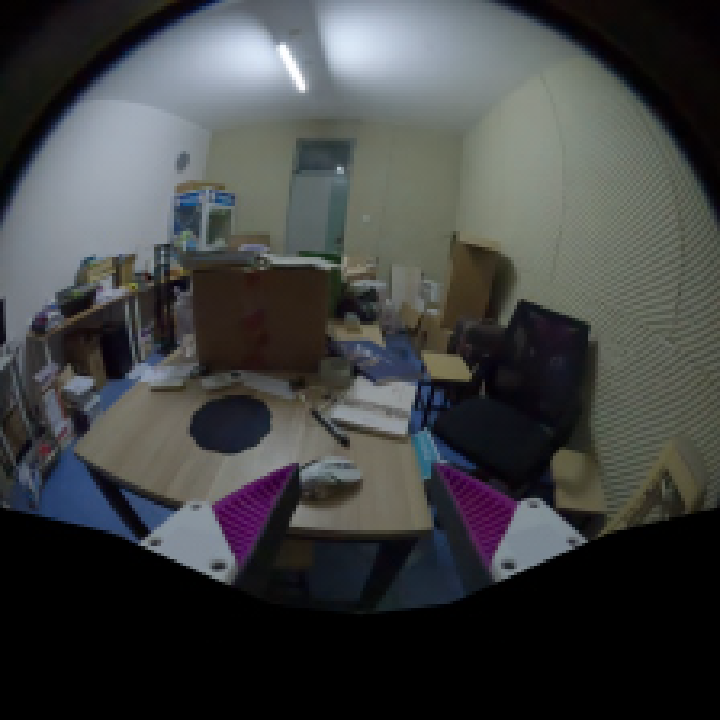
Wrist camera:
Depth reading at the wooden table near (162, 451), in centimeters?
45.4 cm

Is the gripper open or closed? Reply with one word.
Open

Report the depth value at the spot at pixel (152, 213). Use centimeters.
234.4 cm

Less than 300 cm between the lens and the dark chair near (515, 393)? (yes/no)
yes

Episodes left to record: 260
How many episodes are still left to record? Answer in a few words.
260 episodes

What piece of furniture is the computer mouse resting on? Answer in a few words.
On the wooden table

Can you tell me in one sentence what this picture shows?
A fisheye view of a cluttered room, with a gripper in front of a wooden table holding a mouse, a dark round mat, an open book and a large cardboard box.

